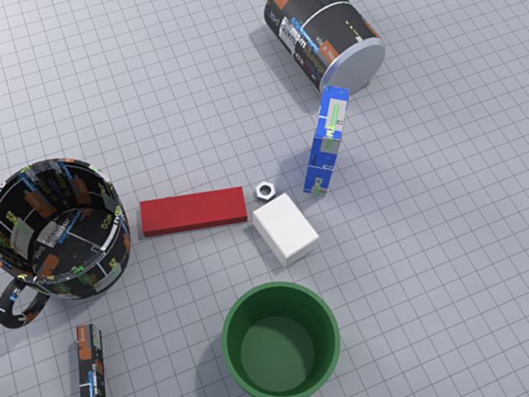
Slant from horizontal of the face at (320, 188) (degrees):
90
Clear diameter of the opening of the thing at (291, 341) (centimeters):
7.5
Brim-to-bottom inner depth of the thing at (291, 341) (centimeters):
5.5
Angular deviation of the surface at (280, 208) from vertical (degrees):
90
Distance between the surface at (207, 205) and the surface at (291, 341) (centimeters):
13.5
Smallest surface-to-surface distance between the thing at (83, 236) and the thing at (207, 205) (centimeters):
1.0
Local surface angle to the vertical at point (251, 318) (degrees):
16
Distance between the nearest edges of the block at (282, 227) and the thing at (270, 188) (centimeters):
0.9
